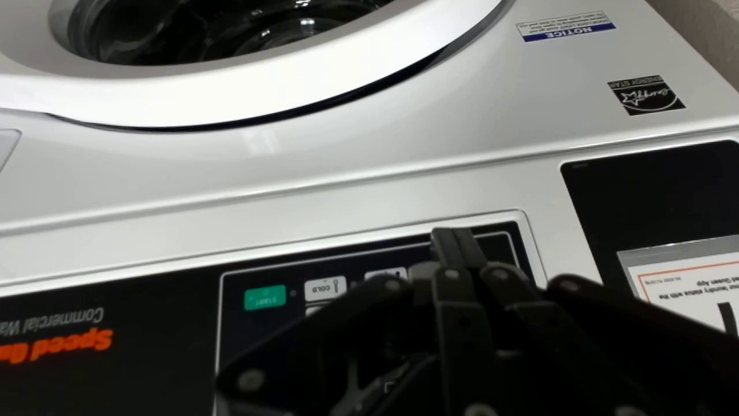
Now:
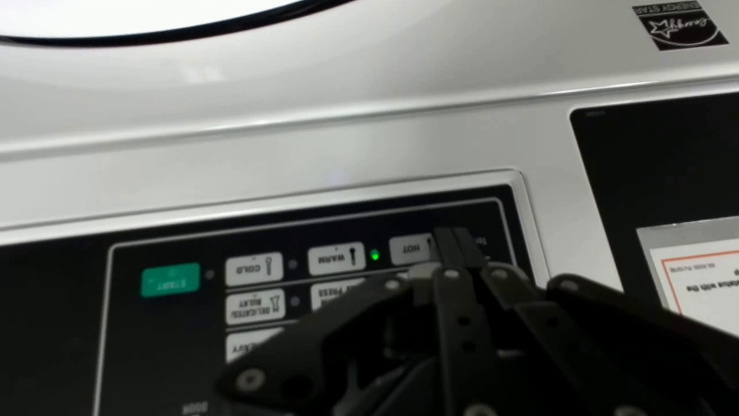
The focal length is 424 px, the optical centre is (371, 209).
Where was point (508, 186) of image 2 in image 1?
[515, 222]
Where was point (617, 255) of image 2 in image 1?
[602, 272]
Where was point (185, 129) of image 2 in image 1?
[269, 188]
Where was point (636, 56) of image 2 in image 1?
[610, 120]
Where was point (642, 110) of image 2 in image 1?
[618, 161]
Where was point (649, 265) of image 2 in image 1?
[628, 279]
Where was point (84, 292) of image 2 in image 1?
[203, 307]
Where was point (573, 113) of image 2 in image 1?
[562, 166]
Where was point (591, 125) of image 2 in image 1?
[577, 175]
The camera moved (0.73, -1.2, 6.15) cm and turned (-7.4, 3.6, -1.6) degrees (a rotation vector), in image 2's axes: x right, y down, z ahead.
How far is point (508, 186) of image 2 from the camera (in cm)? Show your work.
In image 1: (515, 222)
Lens distortion: small
With the camera's turn undone = (515, 222) rotated by (7.4, -3.6, 1.6) degrees = (487, 171)
Disparity in x = 487 - 508 = -21 px
Pixels from centre = 487 - 371 = 116 px
Depth = (focal length * move right - pixels from centre * move ahead) / disparity = (424 * 0.73 - 116 * 6.15) / (-21) = (309.52 - 713.4) / (-21) = -403.88 / (-21) = 19.2 cm
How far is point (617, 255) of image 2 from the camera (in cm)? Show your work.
In image 1: (602, 272)
Lens distortion: small
With the camera's turn undone = (602, 272) rotated by (7.4, -3.6, 1.6) degrees = (565, 221)
Disparity in x = 565 - 617 = -52 px
Pixels from centre = 565 - 371 = 194 px
Depth = (focal length * move right - pixels from centre * move ahead) / disparity = (424 * 0.73 - 194 * 6.15) / (-52) = (309.52 - 1193.1) / (-52) = -883.58 / (-52) = 17.0 cm
